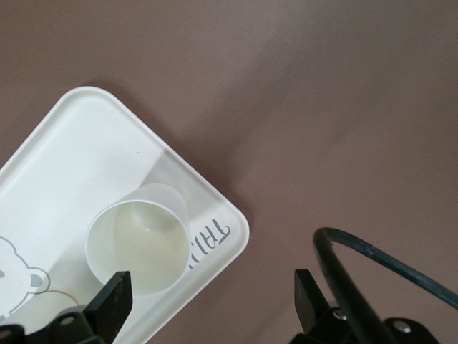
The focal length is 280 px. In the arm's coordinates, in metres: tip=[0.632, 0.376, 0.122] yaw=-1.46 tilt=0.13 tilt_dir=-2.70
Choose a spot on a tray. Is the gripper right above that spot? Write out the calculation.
Tray: pixel (91, 152)
Where the gripper would land: (213, 204)
Gap right in the image ≈ -0.114 m
Gap up in the image ≈ 0.056 m
Image right, in the arm's axes = (cos(yaw), sin(yaw)) = (cos(-1.46), sin(-1.46)) = (0.111, -0.994)
Image up, in the arm's axes = (-sin(yaw), cos(yaw)) = (0.994, 0.111)
Move = gap right · image right + gap up · image up = -0.114 · (0.111, -0.994) + 0.056 · (0.994, 0.111) = (0.043, 0.120) m
New position = tip + move = (0.632, 0.376) + (0.043, 0.120) = (0.675, 0.496) m
Length of the move = √(0.043² + 0.120²) = 0.127 m
Lined up (within 0.02 m)? 0.127 ≥ 0.02, so no
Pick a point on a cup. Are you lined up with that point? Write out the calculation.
Cup: pixel (139, 236)
Where the gripper would land: (213, 204)
Gap right in the image ≈ -0.072 m
Gap up in the image ≈ -0.025 m
Image right, in the arm's axes = (cos(yaw), sin(yaw)) = (cos(-1.46), sin(-1.46)) = (0.111, -0.994)
Image up, in the arm's axes = (-sin(yaw), cos(yaw)) = (0.994, 0.111)
Move = gap right · image right + gap up · image up = -0.072 · (0.111, -0.994) + (-0.025) · (0.994, 0.111) = (-0.033, 0.069) m
New position = tip + move = (0.632, 0.376) + (-0.033, 0.069) = (0.599, 0.445) m
Length of the move = √((-0.033)² + 0.069²) = 0.076 m
Lined up (within 0.02 m)? 0.076 ≥ 0.02, so no
